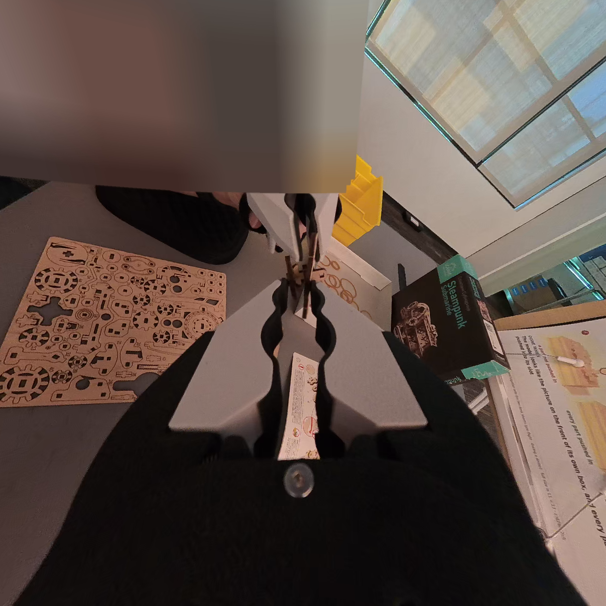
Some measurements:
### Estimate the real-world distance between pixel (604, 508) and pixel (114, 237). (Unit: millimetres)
575

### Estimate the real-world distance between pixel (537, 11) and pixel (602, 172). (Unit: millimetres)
1544

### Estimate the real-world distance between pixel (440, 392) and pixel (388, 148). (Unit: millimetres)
2996

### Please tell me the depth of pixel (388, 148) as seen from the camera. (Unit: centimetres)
250.7

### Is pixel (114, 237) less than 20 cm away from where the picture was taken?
no

